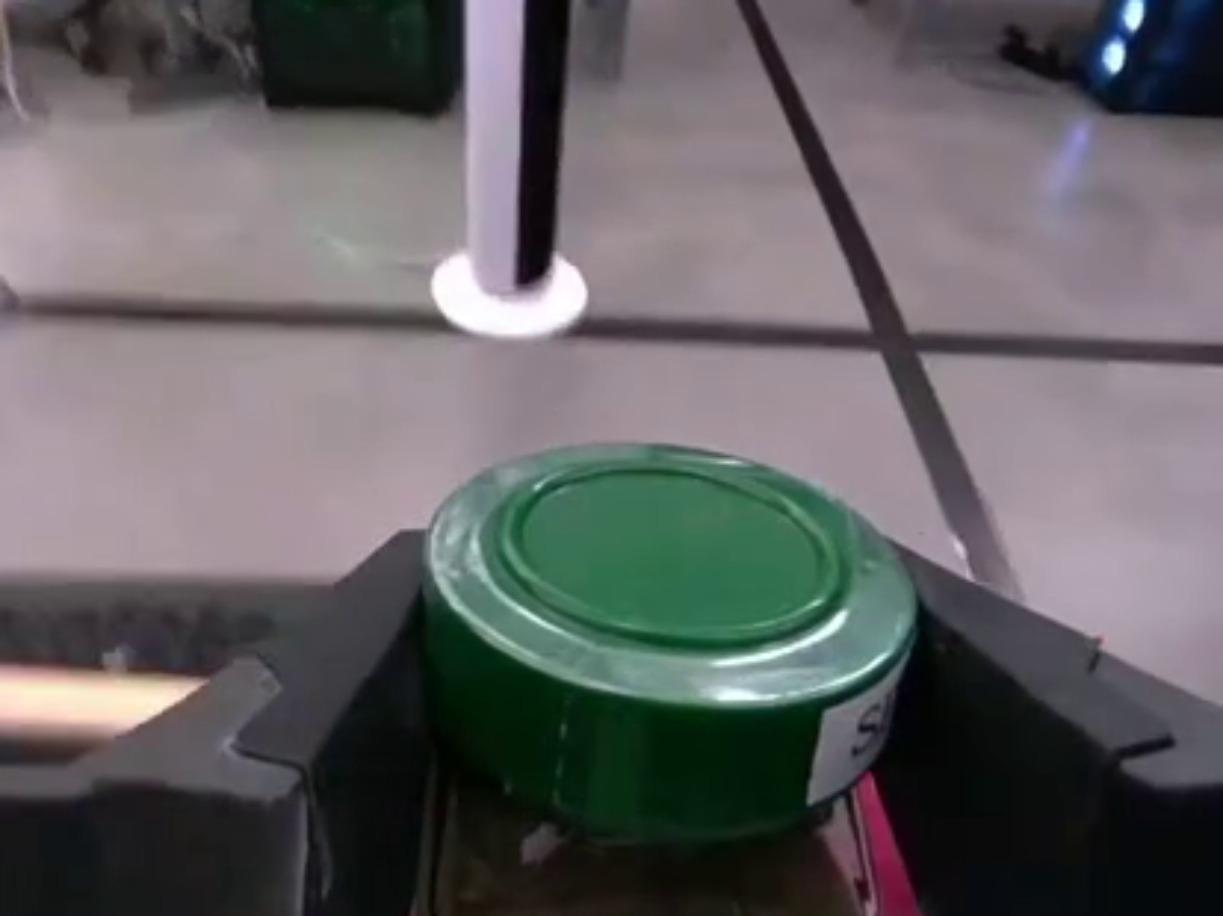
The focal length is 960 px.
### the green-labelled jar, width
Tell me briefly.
Around 0.041 meters, I'd say.

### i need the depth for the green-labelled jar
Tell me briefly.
Depth: 0.083 meters.

